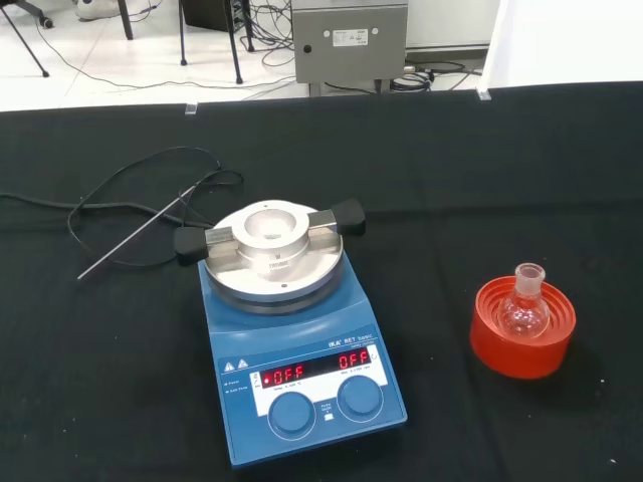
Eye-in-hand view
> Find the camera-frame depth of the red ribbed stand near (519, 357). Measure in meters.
The depth is 0.588 meters.
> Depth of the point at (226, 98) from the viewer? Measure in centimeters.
Its depth is about 262.6 centimeters.
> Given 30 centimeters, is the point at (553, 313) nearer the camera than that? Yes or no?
No.
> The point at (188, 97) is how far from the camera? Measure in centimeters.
Close to 263.7 centimeters.
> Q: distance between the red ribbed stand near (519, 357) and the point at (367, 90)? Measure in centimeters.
Around 218.5 centimeters.
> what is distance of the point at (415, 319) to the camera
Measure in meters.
0.666 meters or so.
